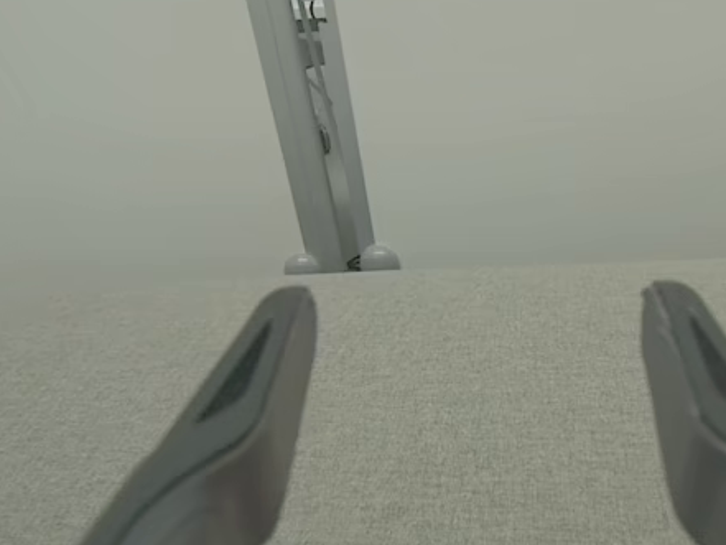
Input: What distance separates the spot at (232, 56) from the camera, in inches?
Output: 30.1 in
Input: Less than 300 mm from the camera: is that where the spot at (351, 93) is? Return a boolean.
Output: false
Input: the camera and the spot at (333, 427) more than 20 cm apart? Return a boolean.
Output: true
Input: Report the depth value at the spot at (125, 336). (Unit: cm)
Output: 49.0 cm
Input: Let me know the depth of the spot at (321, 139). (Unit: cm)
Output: 80.3 cm
